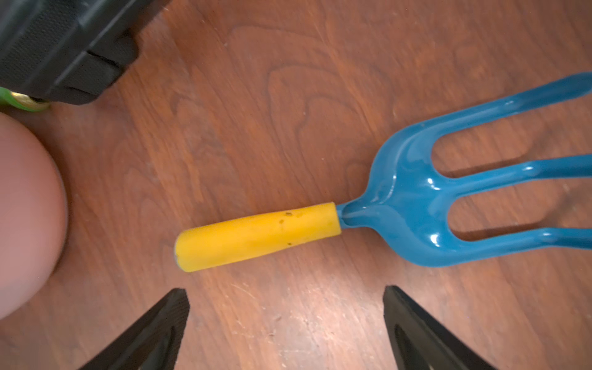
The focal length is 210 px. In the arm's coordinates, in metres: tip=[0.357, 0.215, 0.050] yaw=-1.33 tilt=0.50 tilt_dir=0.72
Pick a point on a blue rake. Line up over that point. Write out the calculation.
Blue rake: at (413, 208)
Going straight down, the gripper lands at: (304, 265)
Offset right in the picture ≈ 0.061 m
Offset up in the picture ≈ 0.038 m
Picture right, in the arm's axes = (cos(yaw), sin(yaw)) = (cos(-1.33), sin(-1.33)) = (0.238, -0.971)
Picture up, in the arm's axes = (-sin(yaw), cos(yaw)) = (0.971, 0.238)
Move = offset right · picture right + offset up · picture up = 0.061 · (0.238, -0.971) + 0.038 · (0.971, 0.238) = (0.051, -0.050) m
New position = tip + move = (0.357, 0.215) + (0.051, -0.050) = (0.408, 0.165) m
Length of the move = √(0.051² + (-0.050)²) = 0.071 m
Lined up already (within 0.02 m)? 0.071 ≥ 0.02, so no
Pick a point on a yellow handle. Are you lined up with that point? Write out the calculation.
Yellow handle: at (256, 236)
Going straight down, the gripper lands at: (304, 265)
Offset right in the picture ≈ -0.025 m
Offset up in the picture ≈ 0.021 m
Picture right, in the arm's axes = (cos(yaw), sin(yaw)) = (cos(-1.33), sin(-1.33)) = (0.238, -0.971)
Picture up, in the arm's axes = (-sin(yaw), cos(yaw)) = (0.971, 0.238)
Move = offset right · picture right + offset up · picture up = -0.025 · (0.238, -0.971) + 0.021 · (0.971, 0.238) = (0.014, 0.029) m
New position = tip + move = (0.357, 0.215) + (0.014, 0.029) = (0.371, 0.244) m
Length of the move = √(0.014² + 0.029²) = 0.032 m
Lined up (within 0.02 m)? 0.032 ≥ 0.02, so no
